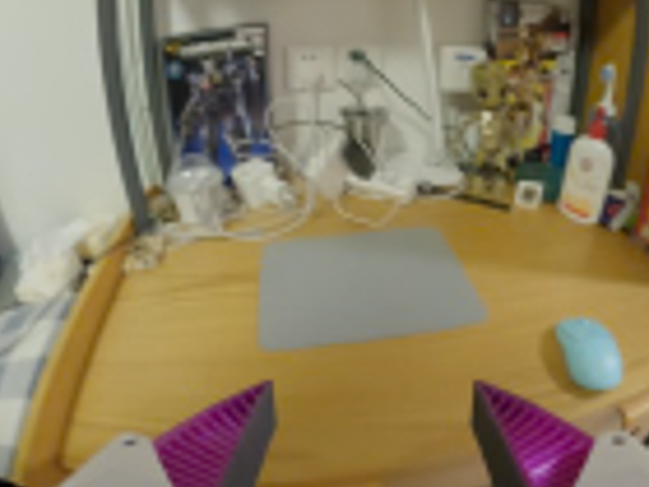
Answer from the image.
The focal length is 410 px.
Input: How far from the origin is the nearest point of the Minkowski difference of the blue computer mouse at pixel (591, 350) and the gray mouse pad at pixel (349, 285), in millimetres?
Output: 92
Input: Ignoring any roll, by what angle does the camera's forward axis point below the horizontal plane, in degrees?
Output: 34
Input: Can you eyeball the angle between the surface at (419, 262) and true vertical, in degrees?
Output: 90
